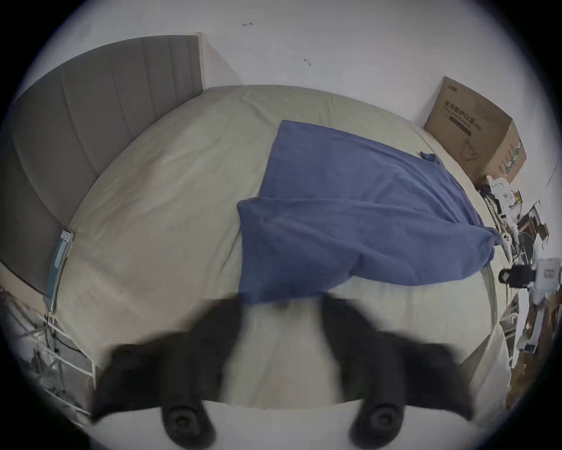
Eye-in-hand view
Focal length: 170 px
(1) Say whether pixel (184, 198) sits closer to the lens than pixel (309, 109) does.
Solution: Yes
(2) Could you tell me how far apart pixel (142, 208) and pixel (280, 351) really are, in centimetres? No need to be exact.
Solution: 25
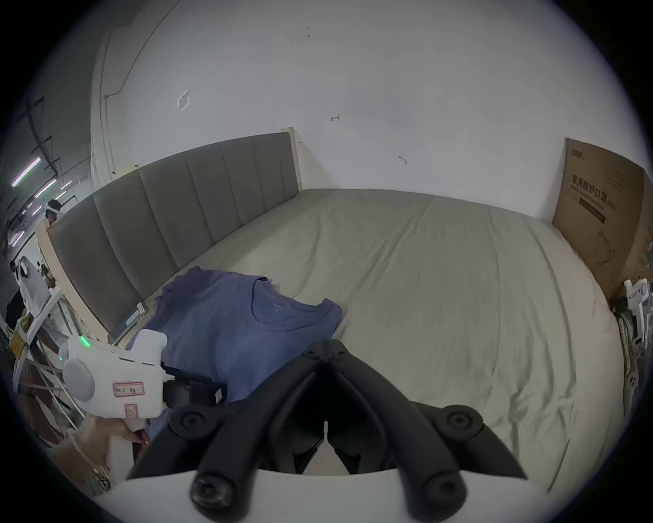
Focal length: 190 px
(3) Say whether pixel (156, 254) sits closer to the lens than pixel (325, 151) does.
Solution: Yes
(4) Could you tell me how far apart pixel (170, 241) and pixel (325, 151) really are, in centimetres? No need to be exact.
Solution: 86
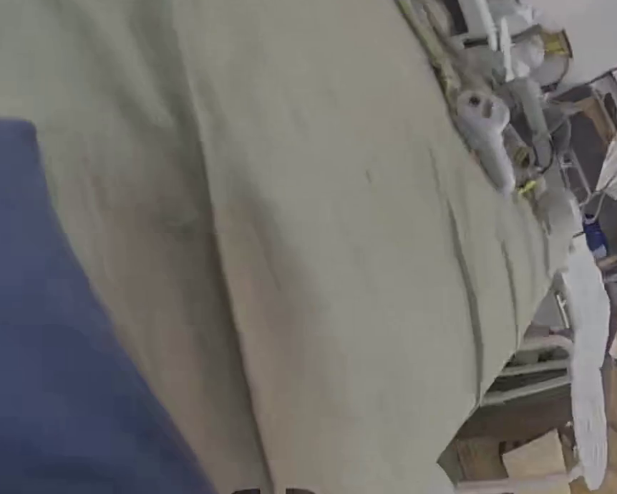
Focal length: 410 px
(5) Say whether pixel (537, 207) sits closer to the lens than pixel (398, 489) does.
Solution: No
(6) Could you tell me how far apart pixel (33, 228) and pixel (28, 137) really are, in centimetres? No need to be exact.
Solution: 4
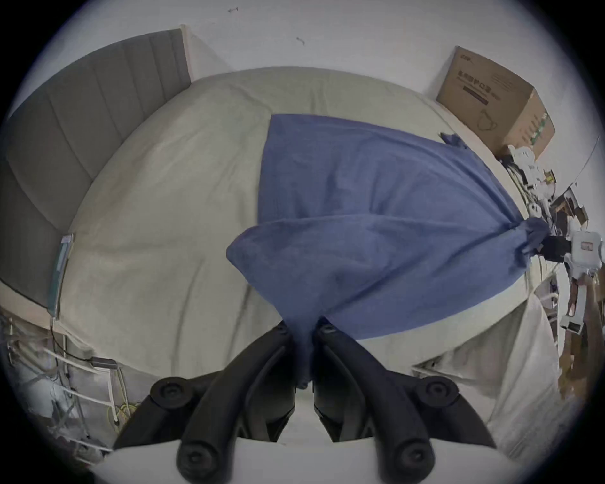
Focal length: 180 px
(7) Say whether pixel (392, 273) sits closer to the lens than pixel (242, 135) does.
Solution: Yes
(8) Could you tell me how far apart pixel (266, 103) and pixel (236, 215) really are, in centimetres? No need to be exact.
Solution: 33
